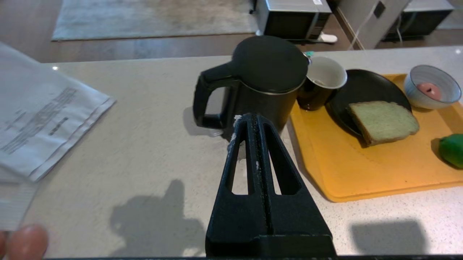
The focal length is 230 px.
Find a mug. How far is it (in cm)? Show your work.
Location: (327, 74)
Edges: (313, 110), (332, 59)
Size in the image = √((332 − 313)² + (110 − 59)²) = 54 px
Actual size ≈ 11.6 cm
Depth = focal length × actual size ÷ size in the image = 230 × 11.6 ÷ 54 = 49.4 cm
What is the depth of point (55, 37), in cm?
183.9
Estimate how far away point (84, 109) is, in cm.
50.0
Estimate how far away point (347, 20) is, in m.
2.13
